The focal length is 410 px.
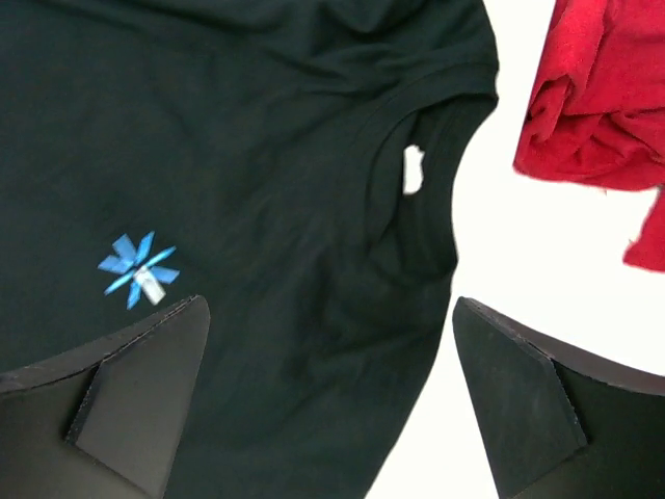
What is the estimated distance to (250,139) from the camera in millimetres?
301

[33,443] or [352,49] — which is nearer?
[33,443]

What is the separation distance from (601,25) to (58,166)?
1.199 feet

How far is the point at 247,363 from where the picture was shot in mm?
305

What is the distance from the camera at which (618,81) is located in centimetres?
25.6

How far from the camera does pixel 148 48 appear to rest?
0.299 metres

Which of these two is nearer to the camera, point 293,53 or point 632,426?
point 632,426

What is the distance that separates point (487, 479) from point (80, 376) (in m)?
0.328

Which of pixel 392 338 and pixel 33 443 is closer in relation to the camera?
pixel 33 443

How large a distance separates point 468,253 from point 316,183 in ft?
0.404

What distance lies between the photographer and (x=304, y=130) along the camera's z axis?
0.981ft

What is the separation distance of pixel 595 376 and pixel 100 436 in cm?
9.7

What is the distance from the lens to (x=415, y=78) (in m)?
0.292

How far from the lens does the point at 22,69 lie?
302 millimetres

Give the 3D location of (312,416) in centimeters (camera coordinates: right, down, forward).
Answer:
(-1.2, 12.5, 30.2)

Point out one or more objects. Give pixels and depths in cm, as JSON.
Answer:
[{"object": "small white label", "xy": [413, 169], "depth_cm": 29.7}, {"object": "crumpled red cloth", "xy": [592, 94], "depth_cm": 26.1}]

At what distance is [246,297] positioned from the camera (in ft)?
1.004

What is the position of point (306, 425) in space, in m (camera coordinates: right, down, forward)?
(-0.017, 0.131, 0.301)
